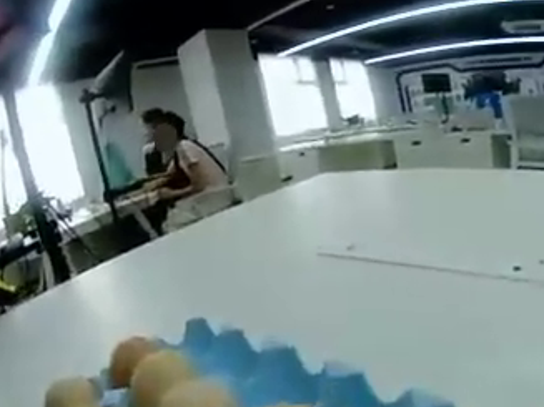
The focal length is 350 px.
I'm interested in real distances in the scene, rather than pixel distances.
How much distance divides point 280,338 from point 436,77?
579.2cm

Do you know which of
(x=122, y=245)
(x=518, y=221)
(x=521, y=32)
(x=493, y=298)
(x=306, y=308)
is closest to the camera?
(x=493, y=298)

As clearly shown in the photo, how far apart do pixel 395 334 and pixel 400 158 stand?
8.348ft

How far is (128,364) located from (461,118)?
9.228ft

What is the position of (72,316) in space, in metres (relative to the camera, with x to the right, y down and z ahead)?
(-0.280, 0.143, 0.410)

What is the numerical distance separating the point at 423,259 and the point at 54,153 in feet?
15.17

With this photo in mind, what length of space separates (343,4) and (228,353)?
5.02m

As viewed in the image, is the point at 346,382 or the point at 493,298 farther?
the point at 493,298

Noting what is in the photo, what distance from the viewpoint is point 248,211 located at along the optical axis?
78.5 centimetres

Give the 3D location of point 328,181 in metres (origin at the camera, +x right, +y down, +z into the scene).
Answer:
(0.152, -0.061, 0.943)

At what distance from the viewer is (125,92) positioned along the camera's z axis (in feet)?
5.22

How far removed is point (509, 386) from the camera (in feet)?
0.47

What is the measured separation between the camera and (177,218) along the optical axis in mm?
2269

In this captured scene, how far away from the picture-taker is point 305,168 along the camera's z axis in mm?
3346

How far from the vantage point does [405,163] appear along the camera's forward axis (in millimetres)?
2546

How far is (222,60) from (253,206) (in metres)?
3.82

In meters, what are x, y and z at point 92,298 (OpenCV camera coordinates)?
(-0.273, 0.131, 0.464)

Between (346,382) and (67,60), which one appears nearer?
(346,382)

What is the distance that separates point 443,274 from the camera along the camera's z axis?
0.30 m

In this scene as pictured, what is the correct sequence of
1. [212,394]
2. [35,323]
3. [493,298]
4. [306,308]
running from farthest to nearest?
[35,323]
[306,308]
[493,298]
[212,394]

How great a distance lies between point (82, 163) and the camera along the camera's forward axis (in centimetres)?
412.2

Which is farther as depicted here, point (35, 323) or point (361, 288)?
point (35, 323)

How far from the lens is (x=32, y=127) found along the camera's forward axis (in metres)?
3.60
